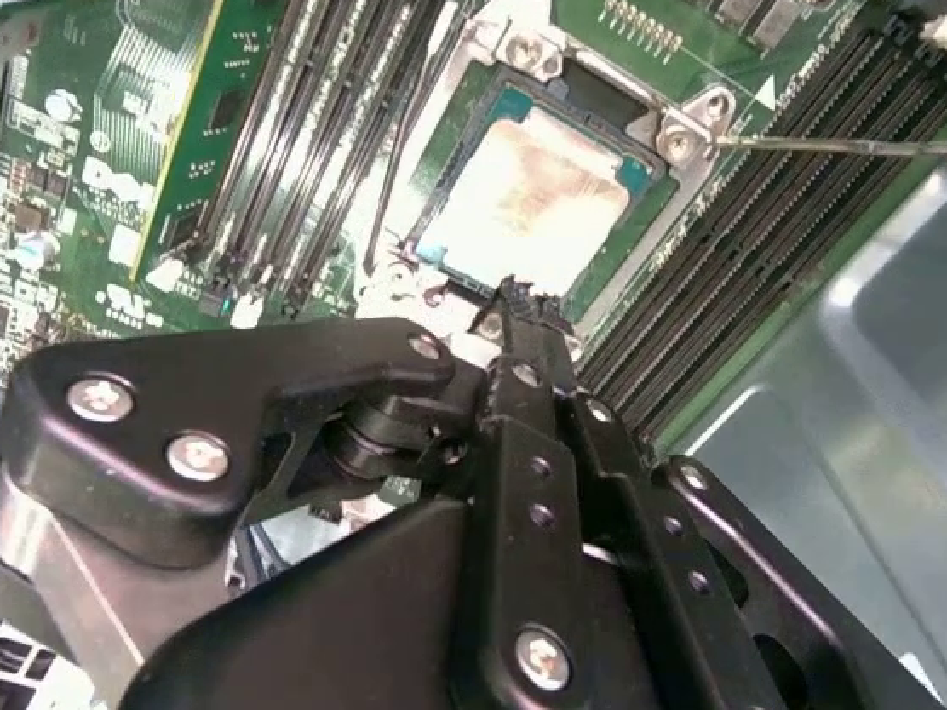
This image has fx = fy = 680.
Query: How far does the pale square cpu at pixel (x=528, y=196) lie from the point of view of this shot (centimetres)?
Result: 17.9
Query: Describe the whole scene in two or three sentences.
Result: A black robotic gripper with exposed screws reaches over a green circuit board. Beyond its fingertips is a CPU with a shiny metal lid sitting in its socket, with rows of long memory slots on both sides. A green memory module stands in the slots on the left, and bare grey sheet metal is visible on the right.
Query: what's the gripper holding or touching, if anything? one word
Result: Unclear
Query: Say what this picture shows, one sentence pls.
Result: A close view of a black gripper over a computer motherboard with an exposed CPU and memory slots on either side.
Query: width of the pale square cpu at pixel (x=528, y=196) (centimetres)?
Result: 4.3
